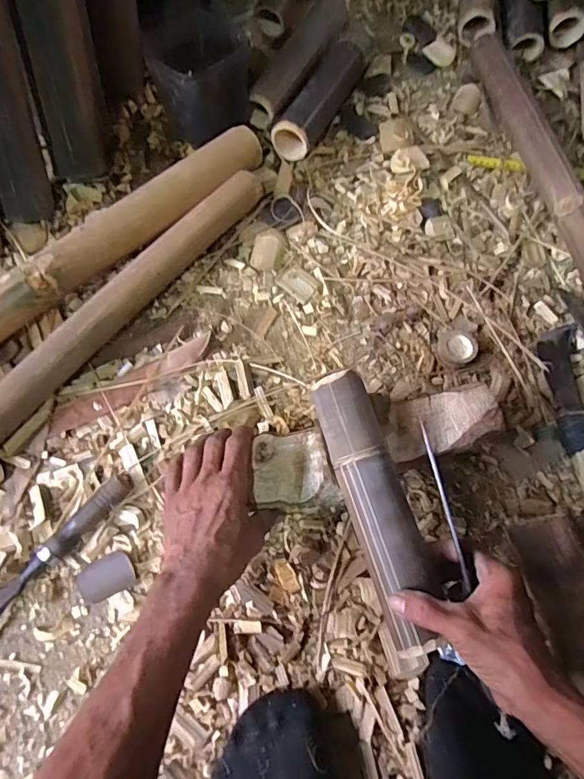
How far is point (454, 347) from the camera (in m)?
0.607
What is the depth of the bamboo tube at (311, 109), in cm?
72.3
